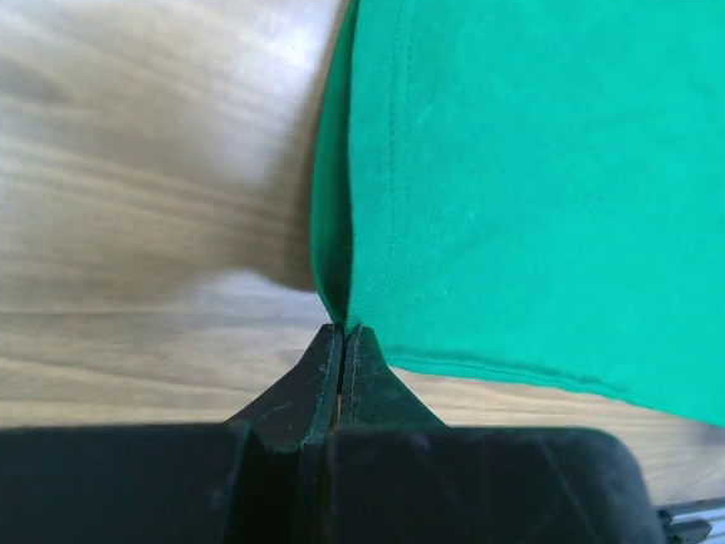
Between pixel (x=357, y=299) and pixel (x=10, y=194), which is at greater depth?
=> Pixel (x=357, y=299) lies farther out.
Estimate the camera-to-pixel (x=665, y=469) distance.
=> It's about 0.417 m away.
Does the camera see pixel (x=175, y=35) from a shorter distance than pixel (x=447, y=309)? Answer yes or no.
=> yes
